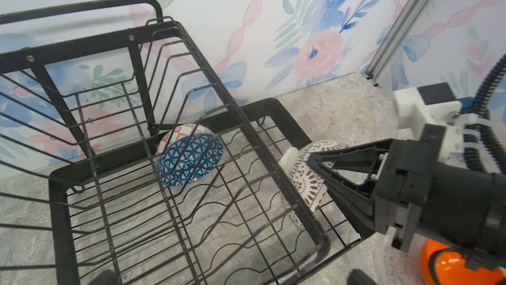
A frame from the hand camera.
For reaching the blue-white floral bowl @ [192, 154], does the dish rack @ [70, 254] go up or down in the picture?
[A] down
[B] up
[B] up
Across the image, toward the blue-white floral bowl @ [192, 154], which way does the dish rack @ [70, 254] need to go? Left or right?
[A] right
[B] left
[A] right
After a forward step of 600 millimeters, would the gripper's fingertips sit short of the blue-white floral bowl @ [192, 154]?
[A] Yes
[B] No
[B] No
